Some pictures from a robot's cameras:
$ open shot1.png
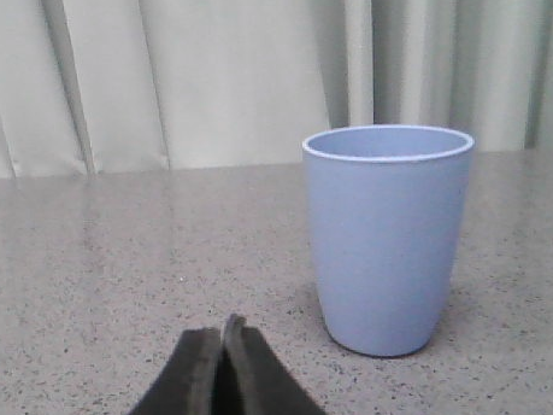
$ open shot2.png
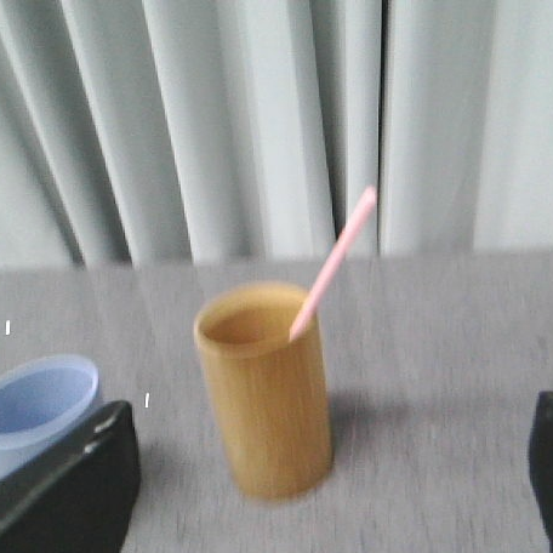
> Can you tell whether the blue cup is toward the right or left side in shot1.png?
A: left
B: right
B
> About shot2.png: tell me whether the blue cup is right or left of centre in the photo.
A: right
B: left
B
